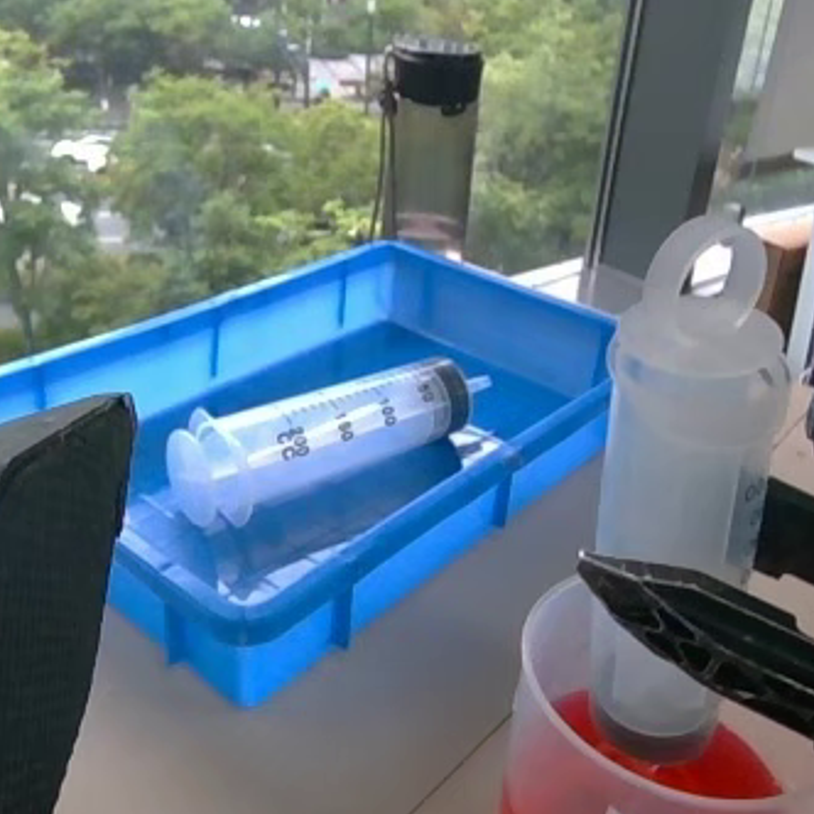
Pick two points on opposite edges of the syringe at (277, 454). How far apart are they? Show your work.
True size ≈ 15.1 cm
Endpoints: (169, 478), (468, 413)
Apparent size = √((468 - 169)² + (478 - 413)²) = 306 px
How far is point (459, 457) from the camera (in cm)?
49.0
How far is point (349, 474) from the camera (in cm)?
46.2
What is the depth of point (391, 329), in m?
0.64
